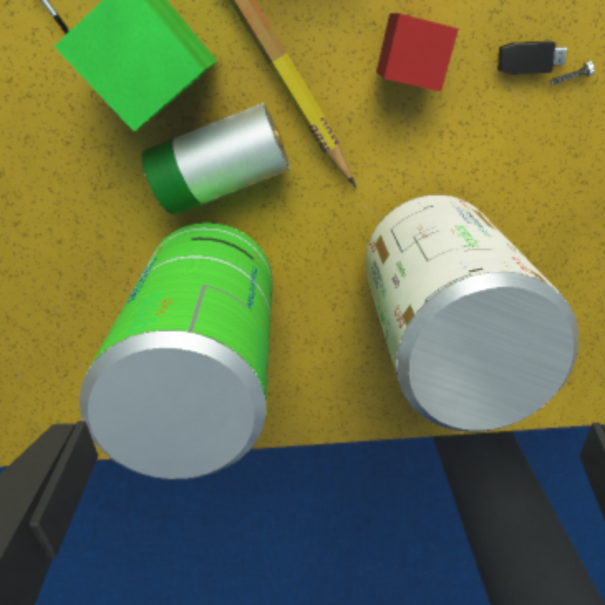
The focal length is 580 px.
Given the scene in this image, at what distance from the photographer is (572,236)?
1.040 feet

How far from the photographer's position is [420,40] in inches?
9.65

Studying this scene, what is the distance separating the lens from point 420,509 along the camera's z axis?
4.436 feet

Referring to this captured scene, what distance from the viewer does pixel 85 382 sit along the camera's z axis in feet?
0.691

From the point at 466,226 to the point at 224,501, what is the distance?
118.9 centimetres

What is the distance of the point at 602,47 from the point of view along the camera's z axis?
0.272 metres

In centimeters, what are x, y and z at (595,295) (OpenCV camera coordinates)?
(17.6, -0.4, 33.5)

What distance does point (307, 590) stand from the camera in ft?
4.789

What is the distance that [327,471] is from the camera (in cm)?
129.0

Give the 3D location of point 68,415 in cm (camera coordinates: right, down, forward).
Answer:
(-13.9, 6.7, 36.2)

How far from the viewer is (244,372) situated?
0.686 ft
